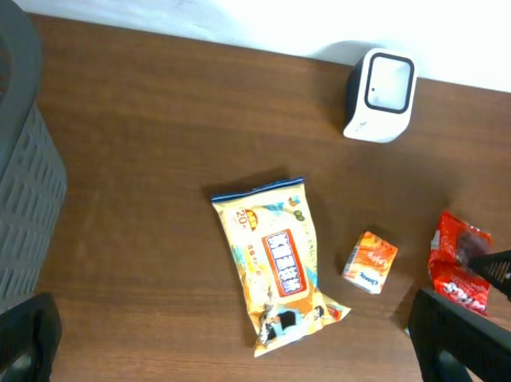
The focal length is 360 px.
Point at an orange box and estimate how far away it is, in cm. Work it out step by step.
Position in the image: (369, 265)
Endpoints: (359, 285), (382, 240)
Size in pixels = √((382 − 359)² + (285 − 240)²) = 51 px
Actual size ≈ 7.5 cm
Depth = focal length × actual size / size in pixels = 360 × 7.5 / 51 = 52.9 cm
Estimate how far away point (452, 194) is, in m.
0.600
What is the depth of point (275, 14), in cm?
54.1
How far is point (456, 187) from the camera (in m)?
0.605
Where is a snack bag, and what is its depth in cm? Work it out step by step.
Position in the image: (264, 213)
Endpoints: (261, 187), (303, 335)
Size in pixels = √((303 − 261)² + (335 − 187)²) = 154 px
Actual size ≈ 20.6 cm
Depth = focal length × actual size / size in pixels = 360 × 20.6 / 154 = 48.2 cm
